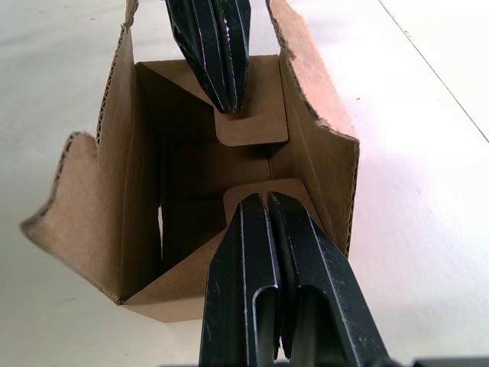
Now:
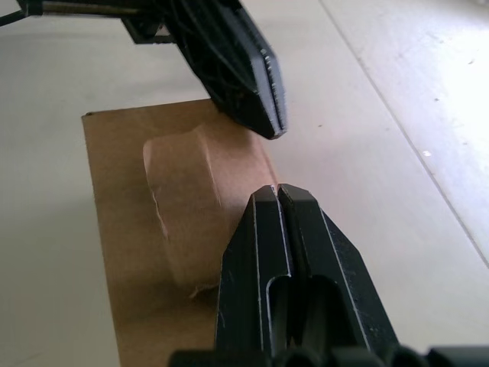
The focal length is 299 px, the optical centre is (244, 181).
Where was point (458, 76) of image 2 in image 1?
out of view
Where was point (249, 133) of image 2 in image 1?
moved
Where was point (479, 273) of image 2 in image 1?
out of view
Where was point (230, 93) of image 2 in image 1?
moved
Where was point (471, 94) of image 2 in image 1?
out of view
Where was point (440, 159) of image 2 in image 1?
out of view
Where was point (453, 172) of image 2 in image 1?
out of view
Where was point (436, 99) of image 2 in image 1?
out of view
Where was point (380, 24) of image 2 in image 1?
out of view
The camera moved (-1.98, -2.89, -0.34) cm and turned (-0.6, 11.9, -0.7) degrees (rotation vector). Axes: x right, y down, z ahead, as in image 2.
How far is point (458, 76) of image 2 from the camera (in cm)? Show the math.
In image 1: out of view, so can't triangulate
Estimated depth ≈ 27.9 cm
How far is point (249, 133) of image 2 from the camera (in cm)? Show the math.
In image 1: it moved, so can't triangulate
Estimated depth ≈ 12.1 cm
